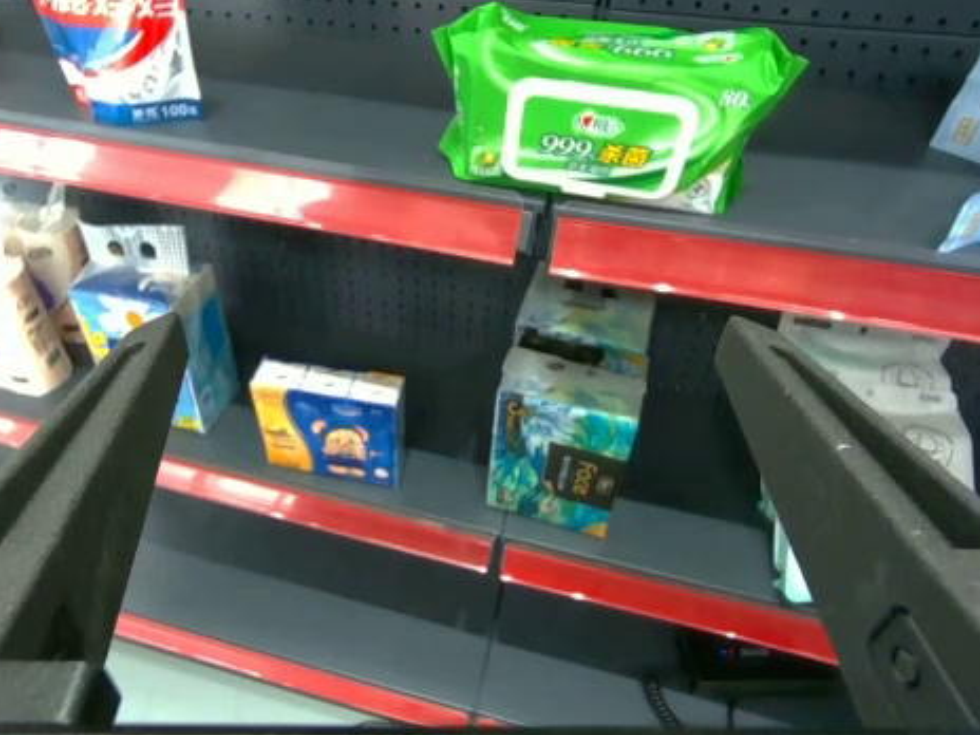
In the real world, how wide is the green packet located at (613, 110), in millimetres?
approx. 109 mm
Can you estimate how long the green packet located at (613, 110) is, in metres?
approx. 0.188 m
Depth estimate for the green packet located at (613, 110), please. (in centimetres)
approx. 42.6 cm
